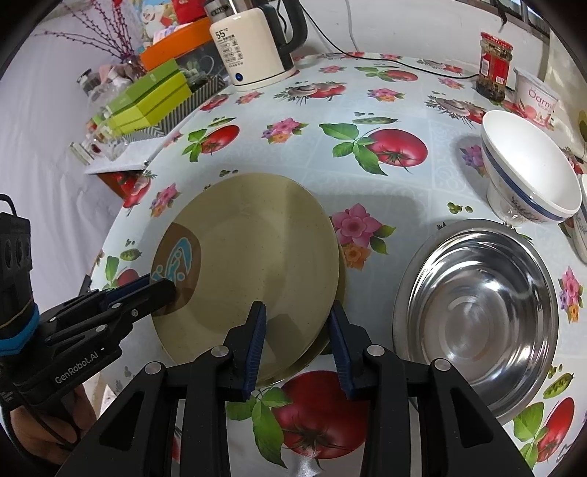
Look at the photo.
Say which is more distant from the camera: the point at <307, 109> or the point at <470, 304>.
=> point at <307, 109>
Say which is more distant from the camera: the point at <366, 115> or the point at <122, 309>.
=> point at <366, 115>
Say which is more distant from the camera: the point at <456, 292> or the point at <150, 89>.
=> point at <150, 89>
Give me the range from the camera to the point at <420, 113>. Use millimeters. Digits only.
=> 233
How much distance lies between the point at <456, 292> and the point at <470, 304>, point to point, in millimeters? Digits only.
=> 15
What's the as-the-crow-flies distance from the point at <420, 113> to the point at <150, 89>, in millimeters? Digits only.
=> 532
